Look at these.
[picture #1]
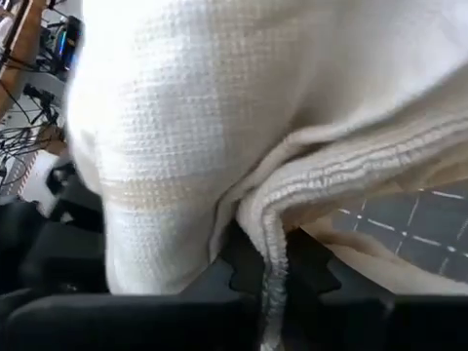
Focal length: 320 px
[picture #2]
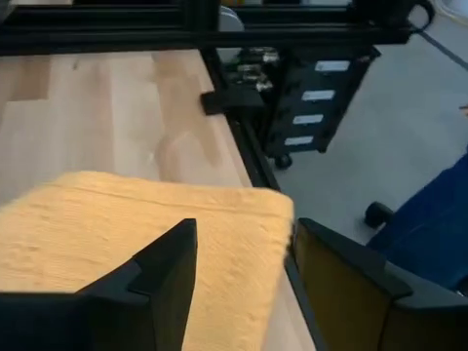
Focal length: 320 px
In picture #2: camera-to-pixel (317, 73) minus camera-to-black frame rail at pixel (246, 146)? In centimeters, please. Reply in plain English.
16.4 centimetres behind.
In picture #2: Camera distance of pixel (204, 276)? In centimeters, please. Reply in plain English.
15.9 centimetres.
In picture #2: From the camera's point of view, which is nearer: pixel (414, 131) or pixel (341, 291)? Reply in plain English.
Pixel (341, 291) is in front.
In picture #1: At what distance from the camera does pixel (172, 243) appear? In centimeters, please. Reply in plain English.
The camera is 8.5 centimetres from pixel (172, 243).
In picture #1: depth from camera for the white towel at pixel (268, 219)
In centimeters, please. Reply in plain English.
It's 7.7 centimetres away.
